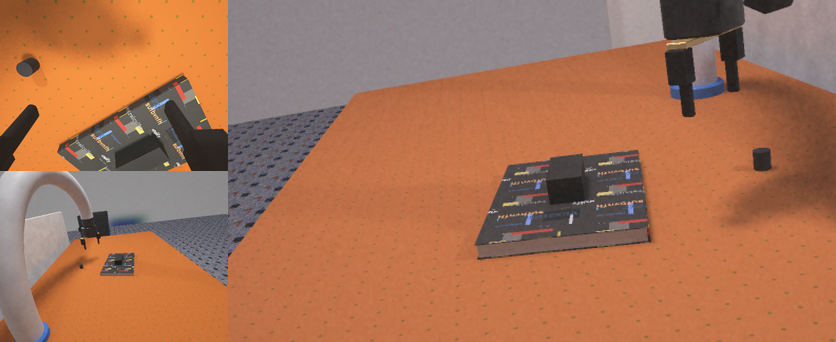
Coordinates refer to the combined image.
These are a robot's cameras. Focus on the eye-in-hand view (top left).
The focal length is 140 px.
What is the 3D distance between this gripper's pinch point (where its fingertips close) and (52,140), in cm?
20.1

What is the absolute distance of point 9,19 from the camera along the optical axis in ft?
0.565

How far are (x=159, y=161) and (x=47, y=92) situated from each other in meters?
0.210

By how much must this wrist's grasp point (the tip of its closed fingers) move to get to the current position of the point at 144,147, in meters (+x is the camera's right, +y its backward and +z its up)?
(0.059, -0.122, -0.084)

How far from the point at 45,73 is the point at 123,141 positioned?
0.549 ft

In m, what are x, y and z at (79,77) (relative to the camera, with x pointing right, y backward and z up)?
(-0.051, -0.209, 0.011)

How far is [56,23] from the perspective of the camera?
0.176 m

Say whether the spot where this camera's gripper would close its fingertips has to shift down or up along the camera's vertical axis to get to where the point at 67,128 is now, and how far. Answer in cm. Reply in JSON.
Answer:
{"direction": "down", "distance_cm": 5.8}

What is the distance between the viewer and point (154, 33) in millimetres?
186

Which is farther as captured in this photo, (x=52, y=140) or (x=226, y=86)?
(x=52, y=140)

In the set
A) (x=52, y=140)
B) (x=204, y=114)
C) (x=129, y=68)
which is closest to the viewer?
(x=129, y=68)

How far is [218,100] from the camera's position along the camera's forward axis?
0.236 meters

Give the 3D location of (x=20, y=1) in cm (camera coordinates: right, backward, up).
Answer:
(-10.9, -16.5, 9.8)

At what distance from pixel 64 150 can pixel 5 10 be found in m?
0.224

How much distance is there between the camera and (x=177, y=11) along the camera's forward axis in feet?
0.578

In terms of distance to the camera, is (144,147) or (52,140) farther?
(52,140)

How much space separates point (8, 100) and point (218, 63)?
32.3 centimetres

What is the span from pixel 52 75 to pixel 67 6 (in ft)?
0.305

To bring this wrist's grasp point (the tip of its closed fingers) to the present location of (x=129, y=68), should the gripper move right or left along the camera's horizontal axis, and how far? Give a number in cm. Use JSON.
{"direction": "right", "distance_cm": 3.2}

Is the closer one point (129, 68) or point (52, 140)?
point (129, 68)

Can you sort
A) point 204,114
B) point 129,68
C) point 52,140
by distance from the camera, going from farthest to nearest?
point 52,140 > point 204,114 > point 129,68

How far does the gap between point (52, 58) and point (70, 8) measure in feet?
0.227

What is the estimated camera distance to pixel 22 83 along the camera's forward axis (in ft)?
0.684

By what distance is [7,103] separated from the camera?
222mm

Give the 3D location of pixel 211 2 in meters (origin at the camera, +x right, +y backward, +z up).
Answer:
(0.120, -0.174, 0.102)

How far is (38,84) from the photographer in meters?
0.211

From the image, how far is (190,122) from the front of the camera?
23.3 centimetres
